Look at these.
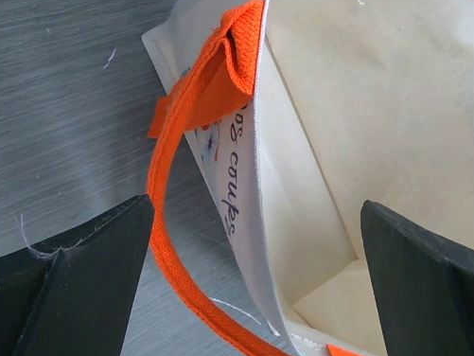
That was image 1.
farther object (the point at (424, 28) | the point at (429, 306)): point at (424, 28)
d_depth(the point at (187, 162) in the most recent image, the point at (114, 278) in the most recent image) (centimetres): 26.3
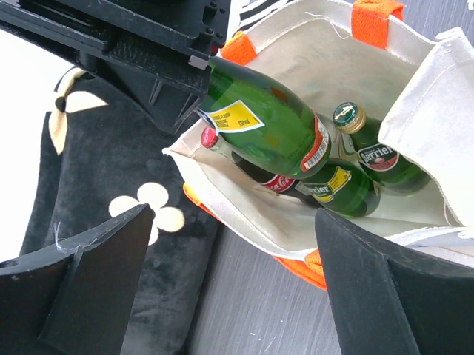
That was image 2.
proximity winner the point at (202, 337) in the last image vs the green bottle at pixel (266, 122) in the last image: green bottle at pixel (266, 122) in the last image
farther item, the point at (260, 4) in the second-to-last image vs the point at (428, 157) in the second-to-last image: point at (428, 157) in the second-to-last image
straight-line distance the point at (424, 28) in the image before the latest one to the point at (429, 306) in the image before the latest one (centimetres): 25.0
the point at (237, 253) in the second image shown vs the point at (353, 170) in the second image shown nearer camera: point at (353, 170) in the second image shown
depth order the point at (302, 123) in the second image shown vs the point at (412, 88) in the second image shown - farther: point at (302, 123) in the second image shown
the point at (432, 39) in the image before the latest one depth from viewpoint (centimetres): 27.2
